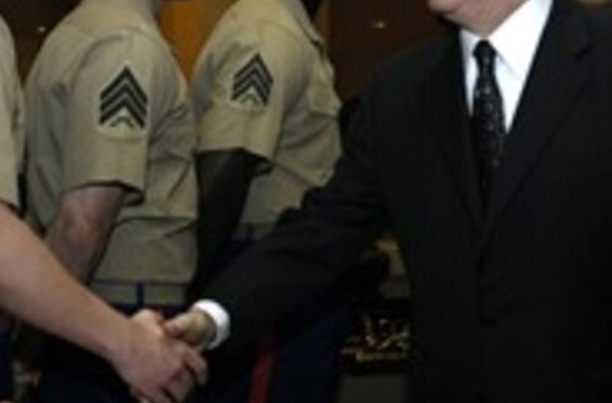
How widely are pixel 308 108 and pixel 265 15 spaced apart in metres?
0.24

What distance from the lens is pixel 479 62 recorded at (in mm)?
1869

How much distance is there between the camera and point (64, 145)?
2302 millimetres

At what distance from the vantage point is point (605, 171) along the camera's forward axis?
5.63ft

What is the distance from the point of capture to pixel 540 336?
1.73 meters

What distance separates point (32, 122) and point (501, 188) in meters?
1.08

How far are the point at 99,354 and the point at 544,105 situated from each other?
79cm

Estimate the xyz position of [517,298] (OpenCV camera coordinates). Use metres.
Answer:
(0.30, 0.14, 1.74)

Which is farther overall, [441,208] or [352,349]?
[352,349]

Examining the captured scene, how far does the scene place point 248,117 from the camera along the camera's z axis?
2667 mm

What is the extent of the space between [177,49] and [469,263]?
375 centimetres

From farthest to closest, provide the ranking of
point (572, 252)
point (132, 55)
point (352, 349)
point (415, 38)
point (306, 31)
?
point (415, 38) > point (352, 349) > point (306, 31) > point (132, 55) > point (572, 252)

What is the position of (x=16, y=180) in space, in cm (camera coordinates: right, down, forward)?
(-42, -3, 172)

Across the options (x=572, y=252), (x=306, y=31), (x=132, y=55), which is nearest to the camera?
(x=572, y=252)

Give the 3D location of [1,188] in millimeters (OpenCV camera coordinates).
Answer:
(-436, -18, 1683)

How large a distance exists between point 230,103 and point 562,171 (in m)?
1.10

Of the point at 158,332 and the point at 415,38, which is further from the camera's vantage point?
the point at 415,38

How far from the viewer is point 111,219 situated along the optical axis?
2.26 meters

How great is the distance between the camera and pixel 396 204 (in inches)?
76.3

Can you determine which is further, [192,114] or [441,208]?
[192,114]

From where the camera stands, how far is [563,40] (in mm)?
1789

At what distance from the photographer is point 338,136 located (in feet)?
9.69

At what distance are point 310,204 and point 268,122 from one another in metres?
0.56
